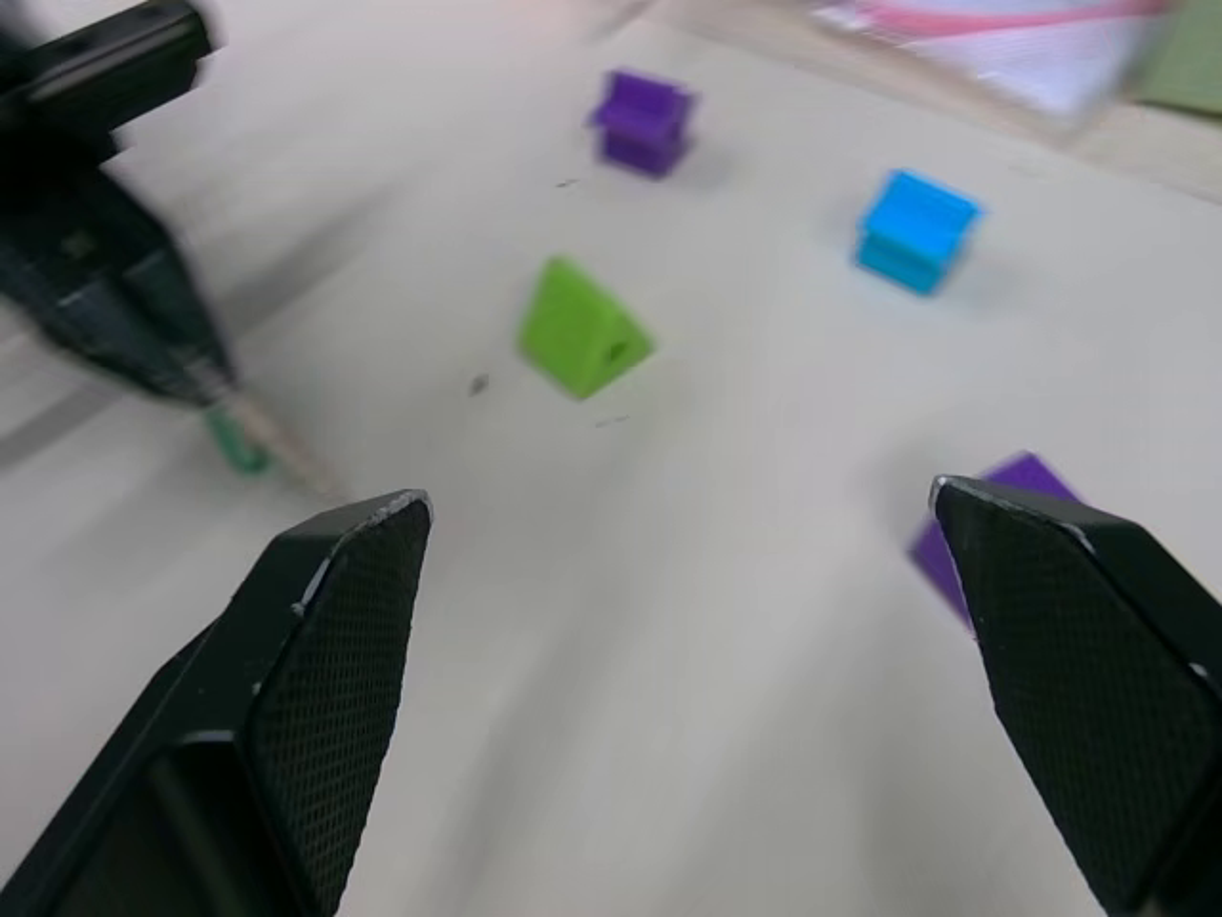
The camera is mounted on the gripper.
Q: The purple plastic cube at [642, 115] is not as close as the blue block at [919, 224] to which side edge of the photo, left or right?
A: right
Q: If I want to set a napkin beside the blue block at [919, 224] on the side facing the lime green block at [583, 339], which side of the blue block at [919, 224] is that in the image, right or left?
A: left
